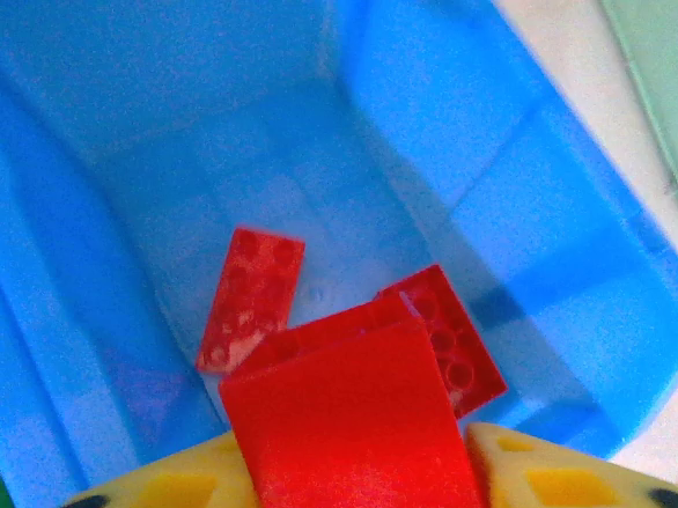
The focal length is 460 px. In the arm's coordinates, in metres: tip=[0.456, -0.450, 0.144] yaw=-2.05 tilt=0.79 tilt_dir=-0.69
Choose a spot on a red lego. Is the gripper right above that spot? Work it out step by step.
Red lego: at (258, 282)
Where the gripper would land: (378, 446)
Gap right in the image ≈ -0.032 m
Gap up in the image ≈ 0.061 m
Image right, in the arm's axes = (cos(yaw), sin(yaw)) = (cos(-2.05), sin(-2.05)) = (-0.461, -0.887)
Image up, in the arm's axes = (-sin(yaw), cos(yaw)) = (0.887, -0.461)
Move = gap right × image right + gap up × image up = -0.032 × (-0.461, -0.887) + 0.061 × (0.887, -0.461) = (0.069, 0.000) m
Target = tip + move = (0.456, -0.450) + (0.069, 0.000) = (0.525, -0.450) m
Length of the move = √(0.069² + 0.000²) = 0.069 m
Lined up (within 0.02 m)? 0.069 ≥ 0.02, so no
